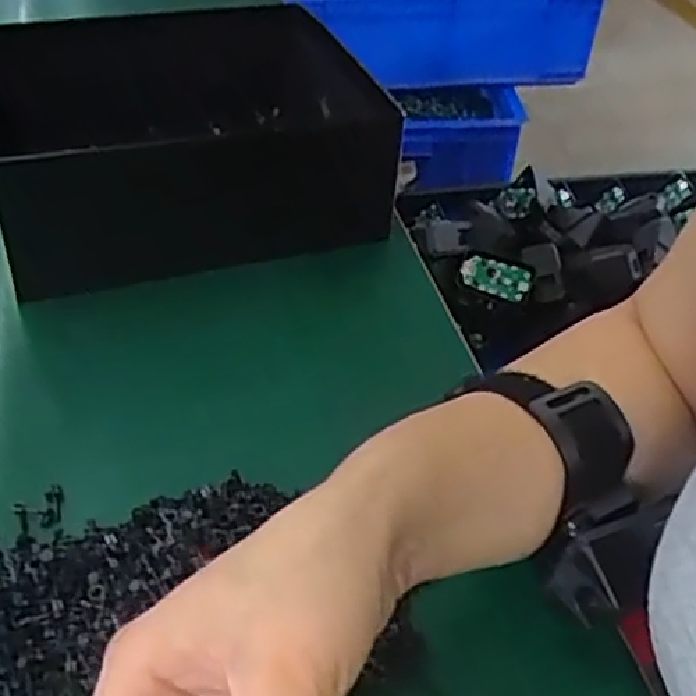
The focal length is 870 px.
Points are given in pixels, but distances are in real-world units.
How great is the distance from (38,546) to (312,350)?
199 mm

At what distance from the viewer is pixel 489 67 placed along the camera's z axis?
1.241m

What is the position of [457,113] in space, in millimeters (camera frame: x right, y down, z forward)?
(155, -332, 1244)

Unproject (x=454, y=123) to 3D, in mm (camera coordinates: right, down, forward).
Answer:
(148, -311, 1216)

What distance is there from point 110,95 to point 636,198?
56.8 centimetres

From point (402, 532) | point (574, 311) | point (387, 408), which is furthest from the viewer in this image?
point (574, 311)

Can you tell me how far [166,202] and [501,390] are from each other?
0.238 meters

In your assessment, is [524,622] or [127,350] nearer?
[524,622]

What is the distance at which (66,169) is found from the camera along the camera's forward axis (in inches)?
17.13

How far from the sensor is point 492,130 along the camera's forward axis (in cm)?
120.2

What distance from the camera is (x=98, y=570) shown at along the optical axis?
0.341 m

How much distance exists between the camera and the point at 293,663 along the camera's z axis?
0.224 m

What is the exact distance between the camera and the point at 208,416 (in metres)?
0.459

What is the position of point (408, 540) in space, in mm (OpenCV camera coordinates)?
(19, 61, 270)

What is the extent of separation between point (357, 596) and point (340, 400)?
26.8 centimetres

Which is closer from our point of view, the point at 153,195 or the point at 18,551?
the point at 18,551

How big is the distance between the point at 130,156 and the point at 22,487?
174mm

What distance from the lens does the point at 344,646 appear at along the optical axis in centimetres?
23.1

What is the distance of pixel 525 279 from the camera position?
797 mm

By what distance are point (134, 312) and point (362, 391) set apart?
0.448ft

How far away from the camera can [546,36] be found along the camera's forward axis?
122.2 cm

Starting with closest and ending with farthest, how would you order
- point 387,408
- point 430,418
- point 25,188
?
point 430,418
point 25,188
point 387,408

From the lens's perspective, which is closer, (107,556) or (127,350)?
(107,556)
